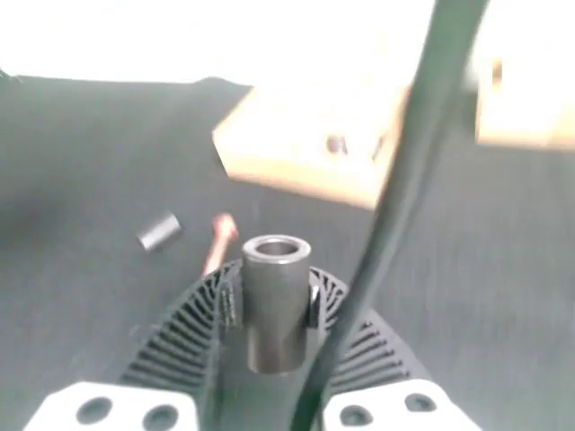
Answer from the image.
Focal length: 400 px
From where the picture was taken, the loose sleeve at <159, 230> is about 359 millimetres away.
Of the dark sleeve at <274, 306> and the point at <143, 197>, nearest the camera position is the dark sleeve at <274, 306>.
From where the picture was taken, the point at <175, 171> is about 414 millimetres away.
